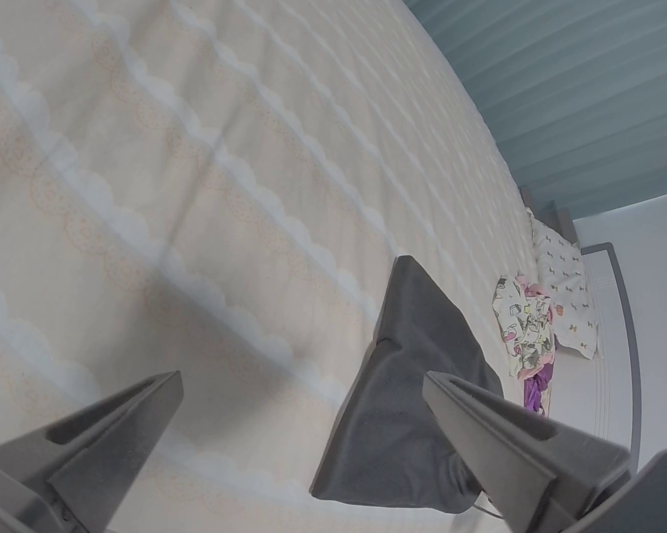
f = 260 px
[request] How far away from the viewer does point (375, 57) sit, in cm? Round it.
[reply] 35 centimetres
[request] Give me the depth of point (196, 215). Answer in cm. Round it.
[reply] 14 centimetres
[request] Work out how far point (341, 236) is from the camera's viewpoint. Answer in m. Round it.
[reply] 0.22 metres
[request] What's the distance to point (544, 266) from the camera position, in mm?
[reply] 1063 millimetres
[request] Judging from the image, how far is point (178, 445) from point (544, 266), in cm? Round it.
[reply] 143 centimetres
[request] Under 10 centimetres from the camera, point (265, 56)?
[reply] no
